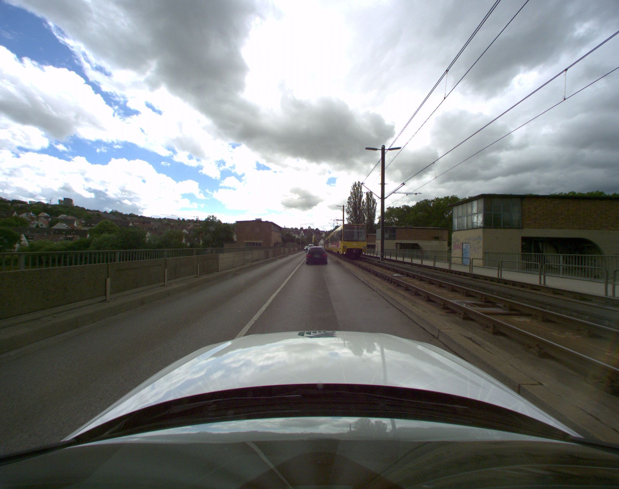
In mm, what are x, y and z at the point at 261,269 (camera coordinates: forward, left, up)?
(15583, 3538, -1738)

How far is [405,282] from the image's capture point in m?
9.17

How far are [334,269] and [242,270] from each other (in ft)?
18.8

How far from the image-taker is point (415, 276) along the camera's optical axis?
1041cm

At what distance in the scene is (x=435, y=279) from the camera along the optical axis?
9953mm

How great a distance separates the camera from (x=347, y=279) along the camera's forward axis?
421 inches

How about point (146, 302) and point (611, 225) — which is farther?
point (611, 225)

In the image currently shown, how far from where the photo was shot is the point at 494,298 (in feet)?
19.4

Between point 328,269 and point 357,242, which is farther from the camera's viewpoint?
point 357,242

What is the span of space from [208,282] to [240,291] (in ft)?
8.76

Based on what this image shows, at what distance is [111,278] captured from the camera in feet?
18.7

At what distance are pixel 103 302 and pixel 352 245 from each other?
2010 centimetres

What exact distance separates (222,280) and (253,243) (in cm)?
6448

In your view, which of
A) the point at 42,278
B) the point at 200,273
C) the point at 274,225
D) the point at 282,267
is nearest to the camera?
the point at 42,278

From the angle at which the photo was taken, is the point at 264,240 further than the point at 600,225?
Yes

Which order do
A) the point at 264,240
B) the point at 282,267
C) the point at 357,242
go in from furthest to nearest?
1. the point at 264,240
2. the point at 357,242
3. the point at 282,267

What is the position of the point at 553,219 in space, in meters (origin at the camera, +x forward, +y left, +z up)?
(17.15, -17.73, 1.76)

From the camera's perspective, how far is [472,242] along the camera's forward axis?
1853cm

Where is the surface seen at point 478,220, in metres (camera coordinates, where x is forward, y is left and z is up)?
(17.94, -12.74, 1.74)

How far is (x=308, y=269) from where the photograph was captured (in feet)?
49.8

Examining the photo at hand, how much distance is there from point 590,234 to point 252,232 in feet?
225

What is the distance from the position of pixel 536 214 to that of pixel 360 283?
16984 mm

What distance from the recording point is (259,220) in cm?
7774
